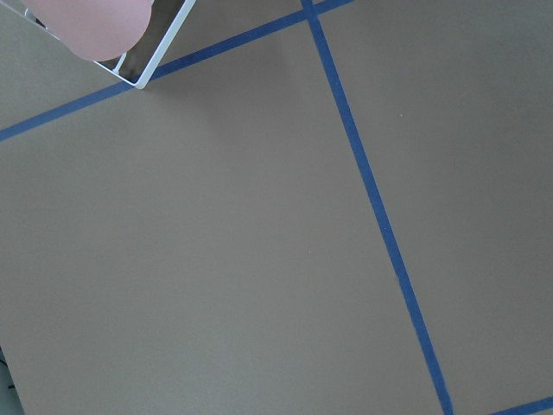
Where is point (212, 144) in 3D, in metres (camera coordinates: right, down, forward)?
(-0.064, -0.064, 0.398)

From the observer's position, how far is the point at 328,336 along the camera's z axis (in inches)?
15.48

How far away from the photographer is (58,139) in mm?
412

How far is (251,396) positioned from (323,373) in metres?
0.076

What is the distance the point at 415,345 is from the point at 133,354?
0.924 ft

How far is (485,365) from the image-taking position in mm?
381

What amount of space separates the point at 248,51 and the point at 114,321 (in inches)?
11.93

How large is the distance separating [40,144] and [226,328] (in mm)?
269

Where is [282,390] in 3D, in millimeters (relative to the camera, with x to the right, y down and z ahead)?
(5, 179, 400)

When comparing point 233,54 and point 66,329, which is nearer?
point 233,54

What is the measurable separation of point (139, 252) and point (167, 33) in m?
0.217

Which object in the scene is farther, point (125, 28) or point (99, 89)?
point (99, 89)

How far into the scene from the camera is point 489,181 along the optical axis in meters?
0.374

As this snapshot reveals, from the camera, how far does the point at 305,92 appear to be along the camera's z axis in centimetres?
38.7

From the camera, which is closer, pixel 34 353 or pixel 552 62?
pixel 552 62

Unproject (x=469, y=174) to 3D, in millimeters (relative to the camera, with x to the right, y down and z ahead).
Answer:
(180, -33, 375)

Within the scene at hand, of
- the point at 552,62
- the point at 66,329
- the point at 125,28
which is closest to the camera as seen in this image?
the point at 125,28

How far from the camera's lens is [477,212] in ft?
1.232

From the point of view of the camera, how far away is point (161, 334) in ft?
1.342

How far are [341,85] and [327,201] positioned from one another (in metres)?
0.112

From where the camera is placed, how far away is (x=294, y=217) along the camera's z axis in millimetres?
392

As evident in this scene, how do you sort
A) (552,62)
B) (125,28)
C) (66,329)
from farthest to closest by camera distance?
(66,329) > (552,62) > (125,28)

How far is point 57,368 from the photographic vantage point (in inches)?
16.54
